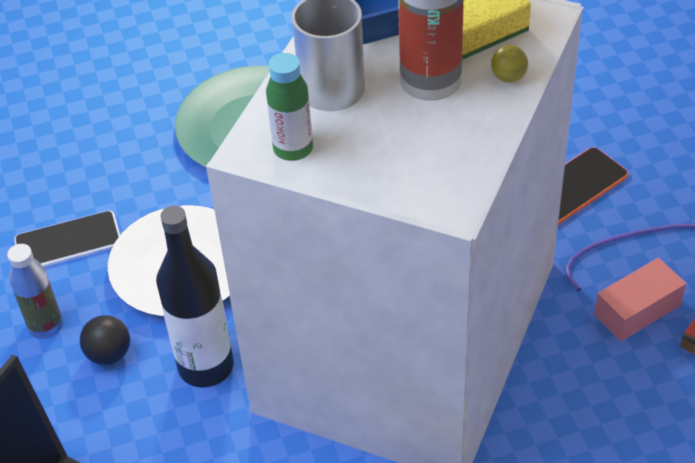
Depth check: is the ball at (509,64) in front of the bottle at (34,294) from the camera's point of view?

Yes

Please report the distance between the lens and the phone at (72,238). Reply in plain English.

1.90 m, roughly.

Estimate depth: the surface at (221,133). Reply in plain English.

Looks like 2.03 m.

Which is closer: the surface at (30,409), the surface at (658,27)? Reply in plain English.

The nearer one is the surface at (30,409).

How much distance separates the camera from the block at (639,299)? Reply in plain English.

That's 1.73 m.

distance from camera to the surface at (216,341)? Reply in plain English.

Around 1.67 m.

Length of the straight line joining the block at (639,299) and the surface at (434,256)? Reply in plain English.

They're about 0.52 m apart.

the depth at the surface at (658,22)? Reply in plain English.

The surface at (658,22) sits about 2.16 m away.

